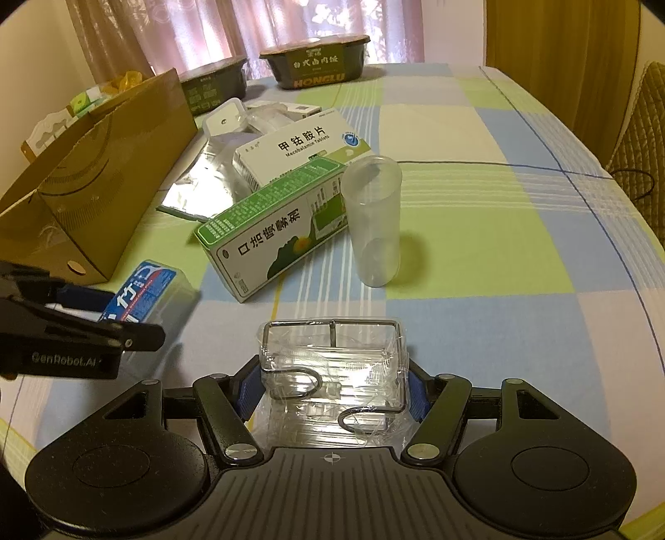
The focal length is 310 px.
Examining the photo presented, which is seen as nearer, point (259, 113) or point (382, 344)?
point (382, 344)

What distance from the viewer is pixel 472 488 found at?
0.140ft

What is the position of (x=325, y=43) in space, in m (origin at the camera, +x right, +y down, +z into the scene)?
(-0.007, -0.427, 0.422)

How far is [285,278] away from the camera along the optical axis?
23.0cm

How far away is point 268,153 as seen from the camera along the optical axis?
244 millimetres

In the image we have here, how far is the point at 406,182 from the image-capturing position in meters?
0.280

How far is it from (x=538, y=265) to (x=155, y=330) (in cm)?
27.7

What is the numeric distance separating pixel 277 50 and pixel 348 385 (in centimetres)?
57.5

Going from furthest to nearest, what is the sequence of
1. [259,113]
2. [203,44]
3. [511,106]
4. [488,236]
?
[203,44] → [511,106] → [259,113] → [488,236]

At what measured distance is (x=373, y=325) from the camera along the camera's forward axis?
141 millimetres

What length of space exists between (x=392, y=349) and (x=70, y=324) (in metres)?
0.155

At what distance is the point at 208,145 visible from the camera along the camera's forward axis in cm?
26.0

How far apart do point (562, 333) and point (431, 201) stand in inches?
6.27

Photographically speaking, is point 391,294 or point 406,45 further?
point 406,45

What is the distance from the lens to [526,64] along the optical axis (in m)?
0.486

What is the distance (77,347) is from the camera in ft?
0.344

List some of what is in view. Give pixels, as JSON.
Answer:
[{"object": "wrapped wire rack", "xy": [333, 366]}]

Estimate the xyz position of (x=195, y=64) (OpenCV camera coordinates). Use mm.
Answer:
(-696, -1149, 1190)
